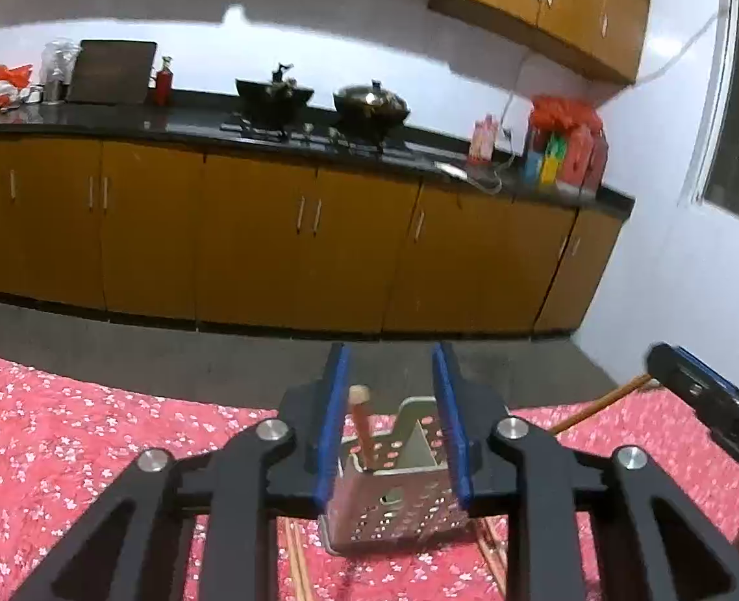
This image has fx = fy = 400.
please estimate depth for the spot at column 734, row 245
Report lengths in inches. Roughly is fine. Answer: The camera is separated from the spot at column 734, row 245 by 45 inches.
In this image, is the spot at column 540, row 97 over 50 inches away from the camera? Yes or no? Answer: Yes
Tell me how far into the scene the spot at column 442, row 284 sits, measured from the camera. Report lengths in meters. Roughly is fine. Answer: The camera sees the spot at column 442, row 284 at a depth of 1.65 meters.
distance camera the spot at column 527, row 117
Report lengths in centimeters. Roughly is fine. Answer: The spot at column 527, row 117 lies at roughly 194 centimeters from the camera.
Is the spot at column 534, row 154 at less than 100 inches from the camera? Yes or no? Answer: Yes
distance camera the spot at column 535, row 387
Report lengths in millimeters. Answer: The camera sees the spot at column 535, row 387 at a depth of 1628 millimeters.
